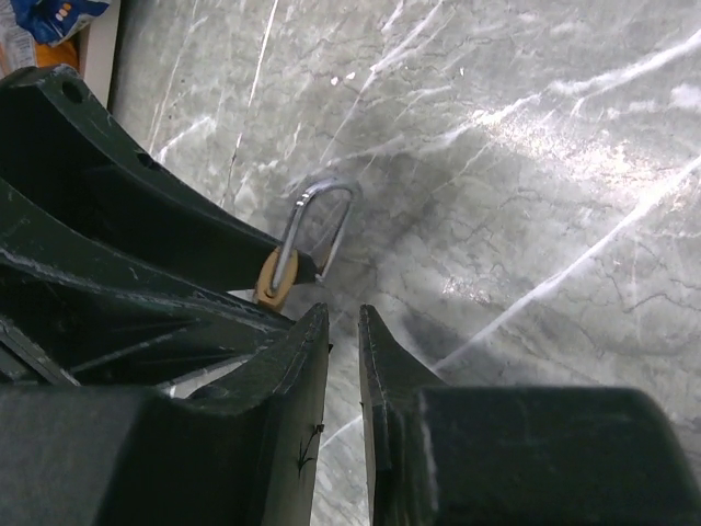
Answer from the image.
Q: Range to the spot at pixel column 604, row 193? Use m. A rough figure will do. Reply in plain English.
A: In this image, the depth of the spot at pixel column 604, row 193 is roughly 0.11 m.
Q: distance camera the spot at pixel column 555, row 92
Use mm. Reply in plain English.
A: The z-distance from the camera to the spot at pixel column 555, row 92 is 120 mm.
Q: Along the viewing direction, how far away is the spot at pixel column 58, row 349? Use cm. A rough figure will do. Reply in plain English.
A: The camera is separated from the spot at pixel column 58, row 349 by 14 cm.
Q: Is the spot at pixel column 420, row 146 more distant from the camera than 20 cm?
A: No
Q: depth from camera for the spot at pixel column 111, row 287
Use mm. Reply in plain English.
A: From the viewpoint of this photo, the spot at pixel column 111, row 287 is 128 mm away.
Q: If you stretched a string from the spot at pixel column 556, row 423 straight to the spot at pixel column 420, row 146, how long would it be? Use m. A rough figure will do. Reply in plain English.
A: The distance of the spot at pixel column 556, row 423 from the spot at pixel column 420, row 146 is about 0.13 m.
